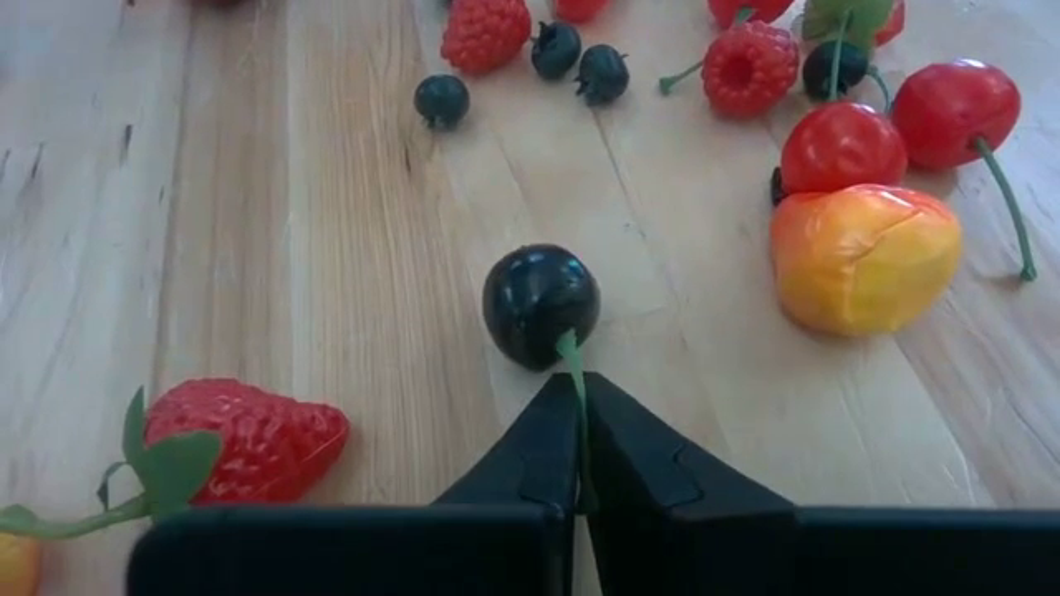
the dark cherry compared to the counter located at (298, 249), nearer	The dark cherry.
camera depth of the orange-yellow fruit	9.6 cm.
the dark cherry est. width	2.4 cm.
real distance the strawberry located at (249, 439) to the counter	6.1 cm.
